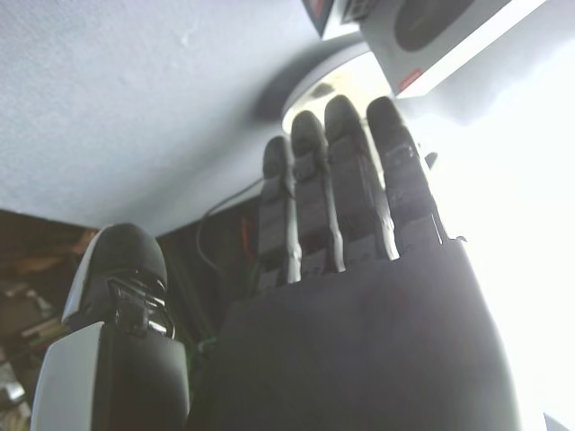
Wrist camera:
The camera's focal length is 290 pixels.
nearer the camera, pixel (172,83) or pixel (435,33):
Pixel (435,33)
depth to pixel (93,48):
0.186 m
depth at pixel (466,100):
0.547 m
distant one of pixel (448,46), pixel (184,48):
Pixel (184,48)
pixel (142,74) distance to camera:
0.229 m
